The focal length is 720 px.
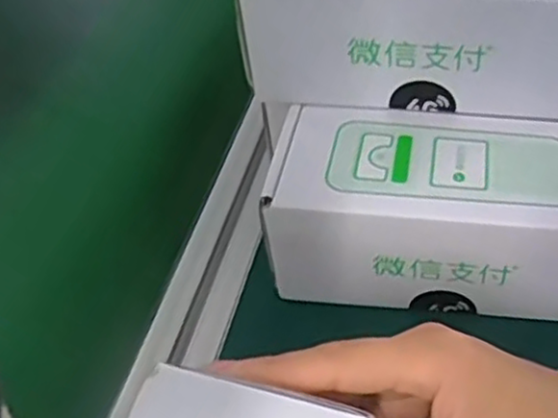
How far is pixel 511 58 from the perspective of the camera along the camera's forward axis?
1.196 ft

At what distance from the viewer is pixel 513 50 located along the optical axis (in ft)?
1.185

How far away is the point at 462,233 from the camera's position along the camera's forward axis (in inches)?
13.53

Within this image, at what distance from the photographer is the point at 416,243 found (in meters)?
0.357

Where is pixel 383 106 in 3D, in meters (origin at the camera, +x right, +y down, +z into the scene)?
(0.059, -0.058, 0.404)

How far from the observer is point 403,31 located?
366 mm

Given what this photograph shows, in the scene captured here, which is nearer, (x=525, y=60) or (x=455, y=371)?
(x=455, y=371)

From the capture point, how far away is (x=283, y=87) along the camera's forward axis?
0.409 m

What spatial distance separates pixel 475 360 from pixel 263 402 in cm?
8.0

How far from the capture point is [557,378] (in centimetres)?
27.7

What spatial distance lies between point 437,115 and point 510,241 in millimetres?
94

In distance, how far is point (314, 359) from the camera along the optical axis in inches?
10.04

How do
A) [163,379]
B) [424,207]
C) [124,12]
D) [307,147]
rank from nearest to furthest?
1. [163,379]
2. [424,207]
3. [307,147]
4. [124,12]

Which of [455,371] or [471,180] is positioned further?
[471,180]

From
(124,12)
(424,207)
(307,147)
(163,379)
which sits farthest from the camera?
(124,12)

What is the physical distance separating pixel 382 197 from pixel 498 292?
84 mm

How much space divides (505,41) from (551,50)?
0.085ft

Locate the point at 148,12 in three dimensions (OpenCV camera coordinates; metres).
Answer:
(-0.140, -0.224, 0.873)

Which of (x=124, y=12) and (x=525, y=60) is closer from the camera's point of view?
(x=525, y=60)

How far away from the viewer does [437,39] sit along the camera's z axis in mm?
366

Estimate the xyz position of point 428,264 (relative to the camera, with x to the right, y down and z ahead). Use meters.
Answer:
(0.078, 0.029, 0.366)

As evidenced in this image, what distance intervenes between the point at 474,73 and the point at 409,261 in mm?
109

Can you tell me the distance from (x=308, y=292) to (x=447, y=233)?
9.3 cm
